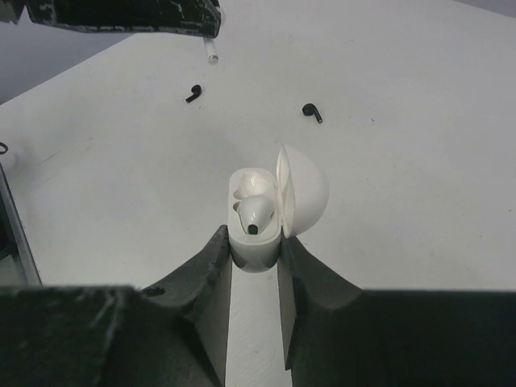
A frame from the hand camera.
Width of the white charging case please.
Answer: 4.3 centimetres
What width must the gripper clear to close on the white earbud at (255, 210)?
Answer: 1.3 centimetres
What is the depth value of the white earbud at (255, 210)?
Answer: 11.7 centimetres
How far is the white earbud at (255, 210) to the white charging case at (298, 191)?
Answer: 1.8 centimetres
